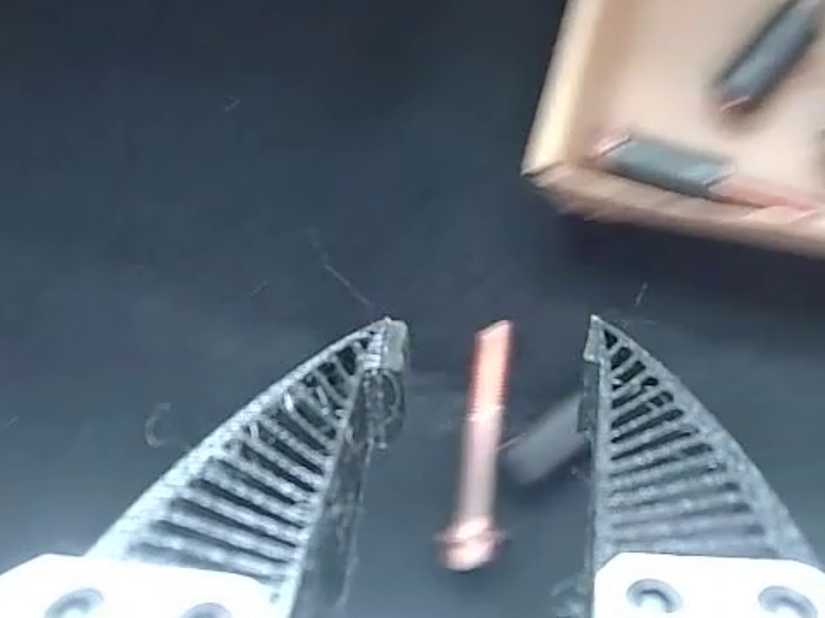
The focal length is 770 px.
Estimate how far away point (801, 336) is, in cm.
23.3
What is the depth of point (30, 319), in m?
0.34
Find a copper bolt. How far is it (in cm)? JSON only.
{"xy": [471, 539], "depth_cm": 24.7}
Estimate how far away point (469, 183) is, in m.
0.28
